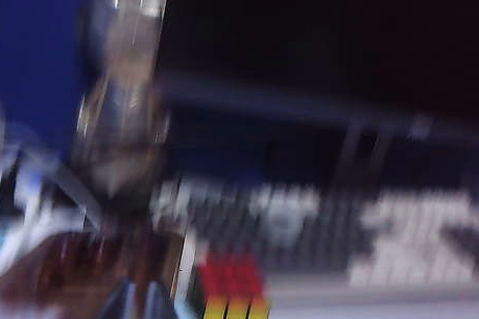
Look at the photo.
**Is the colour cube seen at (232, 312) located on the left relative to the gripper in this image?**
no

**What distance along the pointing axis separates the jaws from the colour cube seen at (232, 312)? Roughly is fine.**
0.19m

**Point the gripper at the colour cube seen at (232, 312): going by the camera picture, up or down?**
down

